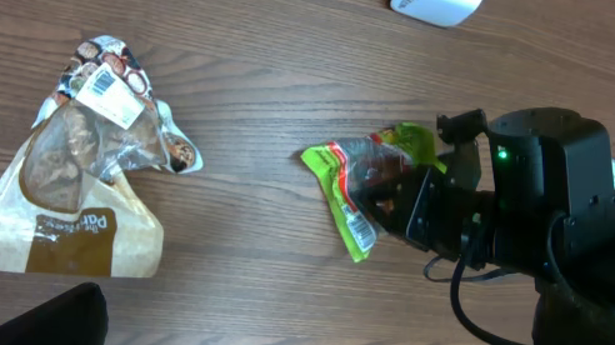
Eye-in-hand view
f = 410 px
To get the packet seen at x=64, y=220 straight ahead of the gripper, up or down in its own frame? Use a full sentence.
For pointing at the packet seen at x=64, y=220, the required vertical shift in the gripper frame is down.
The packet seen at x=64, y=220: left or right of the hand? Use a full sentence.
Relative to my fingers, the packet seen at x=64, y=220 is on my left.
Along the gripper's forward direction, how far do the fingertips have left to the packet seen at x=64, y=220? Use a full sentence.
Along the tool axis, the packet seen at x=64, y=220 sits beyond the tool tip by 21.8 centimeters.
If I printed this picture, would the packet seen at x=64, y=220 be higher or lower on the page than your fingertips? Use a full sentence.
In the picture, the packet seen at x=64, y=220 appears higher than the fingertips.
